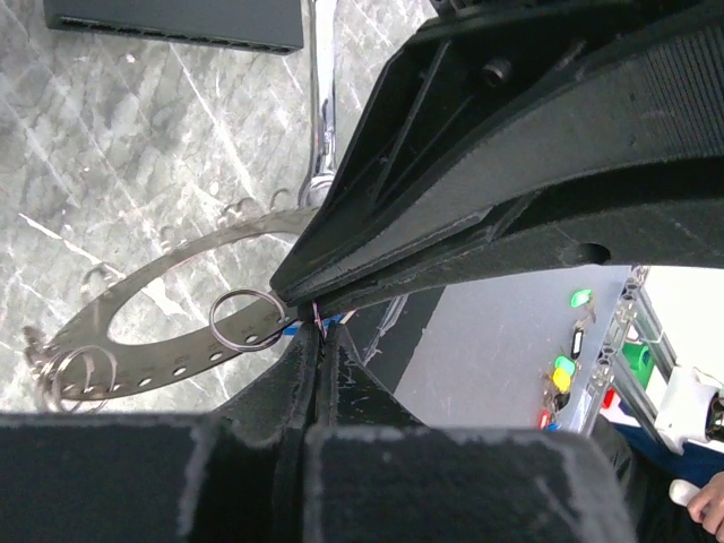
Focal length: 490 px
> Please report the distance between the lens and the spot at pixel (162, 52).
(A) 31.1 cm
(B) 17.1 cm
A
> Please report the distance between the lens and the spot at pixel (701, 114).
(A) 6.9 cm
(B) 11.4 cm
(C) 4.2 cm
A
> Please report the distance between the lens and the spot at pixel (703, 437).
(A) 91.1 cm
(B) 23.2 cm
(C) 36.6 cm
(D) 57.8 cm
A
> Please report the distance between the lens and the spot at pixel (306, 48).
(A) 37.9 cm
(B) 20.8 cm
A
> Please report the distance between the lens and the spot at pixel (337, 29).
(A) 178.6 cm
(B) 84.1 cm
(C) 39.6 cm
C
> Please report the distance between the lens and the spot at pixel (379, 94).
(A) 13.7 cm
(B) 22.6 cm
A
> i need the depth for the spot at pixel (429, 148)
(A) 5.7 cm
(B) 8.3 cm
(C) 3.9 cm
(D) 12.2 cm
D
